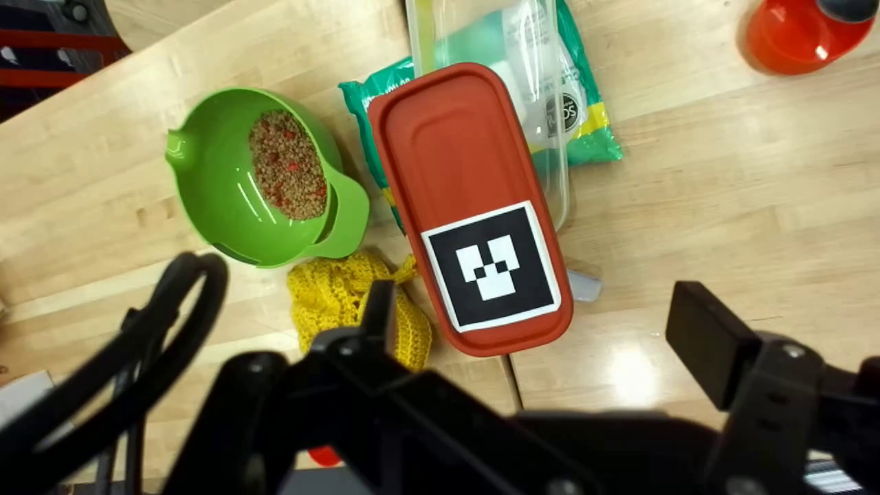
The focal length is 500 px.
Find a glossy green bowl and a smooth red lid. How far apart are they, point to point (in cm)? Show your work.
Glossy green bowl: pixel (220, 185), depth ≈ 58.5 cm
Smooth red lid: pixel (460, 151), depth ≈ 40.2 cm
Offset in the image plane ≈ 27.1 cm
Depth offset = 58.5 − 40.2 = 18.3 cm
Straight-line distance = √(offset in the image plane² + depth offset²) = √(27.1² + 18.3²) = 32.7 cm
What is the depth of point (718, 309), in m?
0.136
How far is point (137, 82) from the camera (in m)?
0.640
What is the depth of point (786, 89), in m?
0.426
